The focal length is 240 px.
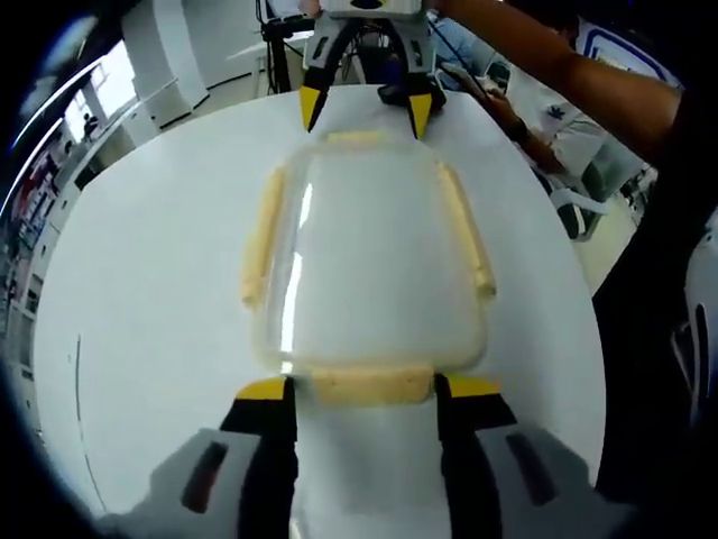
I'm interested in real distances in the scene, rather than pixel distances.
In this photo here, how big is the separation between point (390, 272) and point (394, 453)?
0.11 meters

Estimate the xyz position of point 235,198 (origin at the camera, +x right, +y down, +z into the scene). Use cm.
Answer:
(-12.0, -6.5, 18.9)

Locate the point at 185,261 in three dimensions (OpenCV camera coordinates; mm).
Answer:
(-152, -6, 159)

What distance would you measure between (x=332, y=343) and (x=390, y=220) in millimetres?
95

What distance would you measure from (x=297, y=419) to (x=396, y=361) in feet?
0.22

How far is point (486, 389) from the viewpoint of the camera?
0.08 m

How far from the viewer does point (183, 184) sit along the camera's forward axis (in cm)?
20.9

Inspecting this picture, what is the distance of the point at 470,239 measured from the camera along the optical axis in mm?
155

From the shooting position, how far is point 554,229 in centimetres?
16.9

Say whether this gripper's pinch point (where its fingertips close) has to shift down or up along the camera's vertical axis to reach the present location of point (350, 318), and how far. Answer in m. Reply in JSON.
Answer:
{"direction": "up", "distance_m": 0.021}

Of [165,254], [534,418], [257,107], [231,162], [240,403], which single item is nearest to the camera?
[240,403]

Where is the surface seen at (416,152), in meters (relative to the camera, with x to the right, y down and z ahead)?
(0.052, -0.116, 0.212)

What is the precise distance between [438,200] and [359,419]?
0.17 metres

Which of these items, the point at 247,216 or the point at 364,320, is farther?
the point at 247,216

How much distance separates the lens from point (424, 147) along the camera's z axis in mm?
217

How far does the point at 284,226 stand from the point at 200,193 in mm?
126

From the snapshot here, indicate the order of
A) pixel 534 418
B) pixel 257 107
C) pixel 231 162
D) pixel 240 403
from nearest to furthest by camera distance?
1. pixel 240 403
2. pixel 534 418
3. pixel 231 162
4. pixel 257 107

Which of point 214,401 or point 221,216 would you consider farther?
point 221,216

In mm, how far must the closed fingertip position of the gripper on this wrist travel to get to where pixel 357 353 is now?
4

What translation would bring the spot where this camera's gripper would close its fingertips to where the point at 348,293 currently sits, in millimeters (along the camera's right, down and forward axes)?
(-7, -35, 20)

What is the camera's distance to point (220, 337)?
5.16 inches

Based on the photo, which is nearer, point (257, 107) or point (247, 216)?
point (247, 216)

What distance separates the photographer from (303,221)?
171 mm

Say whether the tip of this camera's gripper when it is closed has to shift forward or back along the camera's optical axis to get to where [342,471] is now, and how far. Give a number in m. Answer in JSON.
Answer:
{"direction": "back", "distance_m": 0.029}

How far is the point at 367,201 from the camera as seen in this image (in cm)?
17.9

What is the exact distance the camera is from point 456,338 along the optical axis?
5.10 inches

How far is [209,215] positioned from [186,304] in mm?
87
